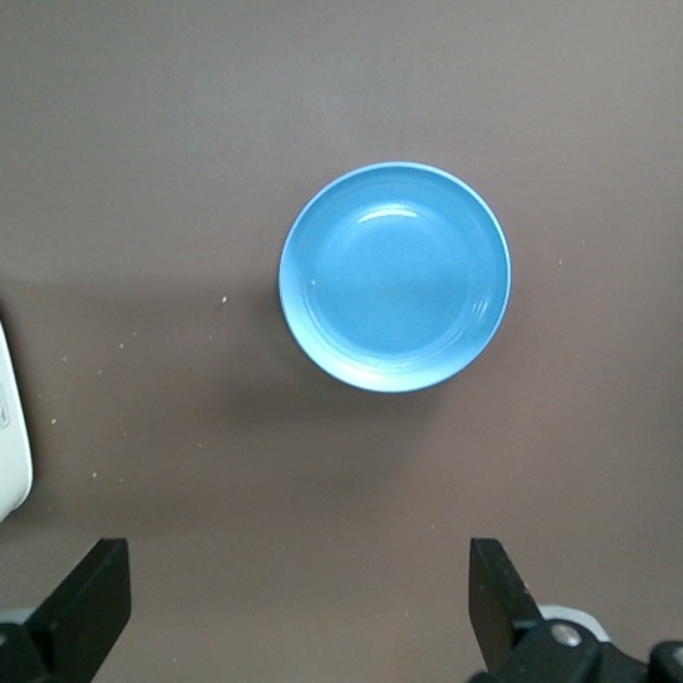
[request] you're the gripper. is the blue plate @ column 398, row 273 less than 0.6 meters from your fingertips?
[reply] yep
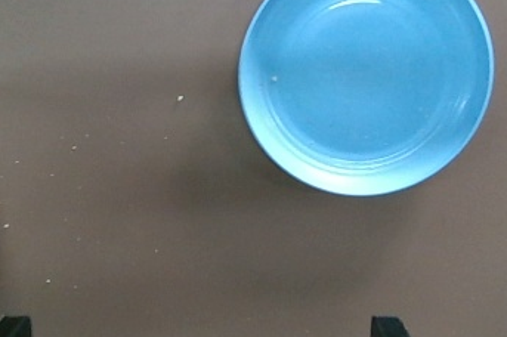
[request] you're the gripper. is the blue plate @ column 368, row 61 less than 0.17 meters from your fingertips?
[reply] nope
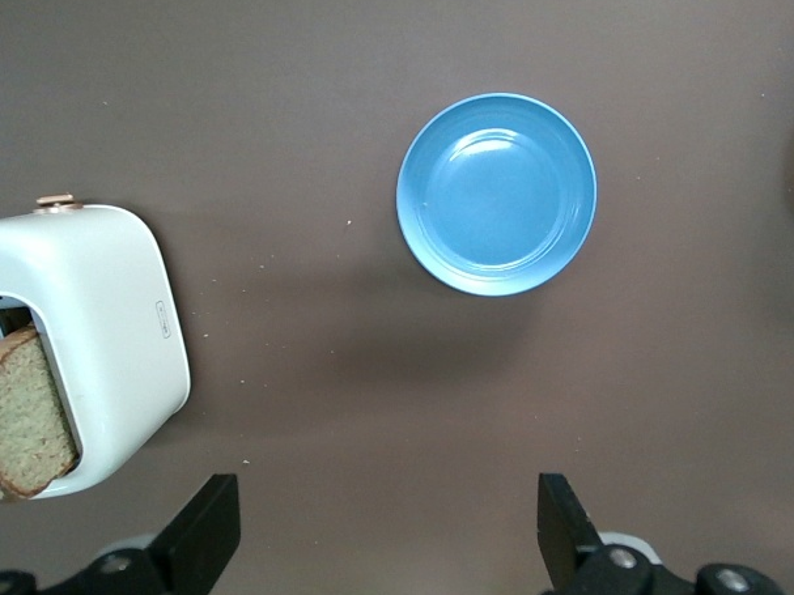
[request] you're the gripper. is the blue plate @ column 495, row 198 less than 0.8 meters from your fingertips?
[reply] yep
